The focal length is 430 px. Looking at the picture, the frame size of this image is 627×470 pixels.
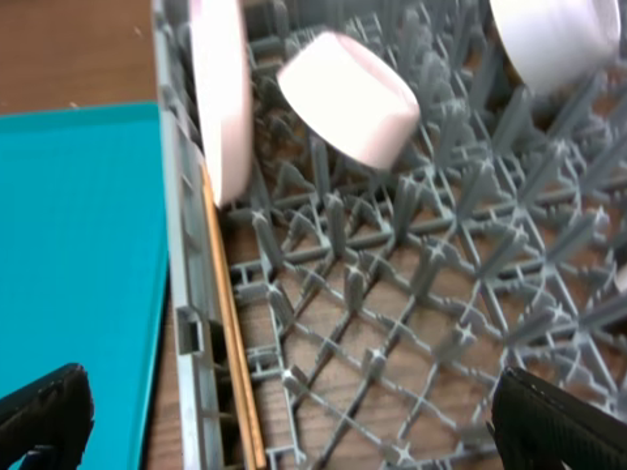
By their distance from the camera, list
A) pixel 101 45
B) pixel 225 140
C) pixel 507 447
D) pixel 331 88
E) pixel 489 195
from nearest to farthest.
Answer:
pixel 507 447 → pixel 225 140 → pixel 331 88 → pixel 489 195 → pixel 101 45

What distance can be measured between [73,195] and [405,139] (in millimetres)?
332

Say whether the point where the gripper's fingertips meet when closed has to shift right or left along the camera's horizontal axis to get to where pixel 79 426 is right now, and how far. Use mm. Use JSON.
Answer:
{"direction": "left", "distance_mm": 45}

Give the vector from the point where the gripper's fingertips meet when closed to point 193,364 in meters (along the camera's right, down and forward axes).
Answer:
(-0.064, 0.042, 0.150)

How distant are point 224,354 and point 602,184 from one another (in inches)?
13.45

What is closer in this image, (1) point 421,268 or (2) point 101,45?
(1) point 421,268

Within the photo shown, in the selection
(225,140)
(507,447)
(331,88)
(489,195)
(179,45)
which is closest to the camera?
(507,447)

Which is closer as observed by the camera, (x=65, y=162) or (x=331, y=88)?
(x=331, y=88)

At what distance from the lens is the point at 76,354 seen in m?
0.35

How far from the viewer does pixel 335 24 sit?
17.72 inches

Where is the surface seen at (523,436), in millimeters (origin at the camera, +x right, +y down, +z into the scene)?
(42, 40, 86)

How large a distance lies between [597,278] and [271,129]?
0.30 m

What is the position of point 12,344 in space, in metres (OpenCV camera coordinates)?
(-0.267, 0.097, 0.359)

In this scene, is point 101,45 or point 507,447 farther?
point 101,45

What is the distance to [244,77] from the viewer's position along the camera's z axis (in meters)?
0.25

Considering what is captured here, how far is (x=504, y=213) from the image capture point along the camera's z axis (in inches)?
14.39

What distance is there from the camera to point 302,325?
13.20 inches

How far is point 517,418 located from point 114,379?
33.4 cm

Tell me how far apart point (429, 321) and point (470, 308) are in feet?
0.11

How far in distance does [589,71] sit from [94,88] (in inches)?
19.28

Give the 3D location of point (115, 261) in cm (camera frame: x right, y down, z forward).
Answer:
(-18.4, 2.5, 38.4)

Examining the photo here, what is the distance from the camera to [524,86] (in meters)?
0.31

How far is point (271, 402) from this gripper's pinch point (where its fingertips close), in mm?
244

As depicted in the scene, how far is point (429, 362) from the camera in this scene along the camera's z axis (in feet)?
1.06

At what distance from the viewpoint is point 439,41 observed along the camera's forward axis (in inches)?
17.53

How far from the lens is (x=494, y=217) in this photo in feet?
1.18

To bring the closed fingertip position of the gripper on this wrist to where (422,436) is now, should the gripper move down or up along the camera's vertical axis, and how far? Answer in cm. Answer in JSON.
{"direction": "down", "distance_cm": 10.7}
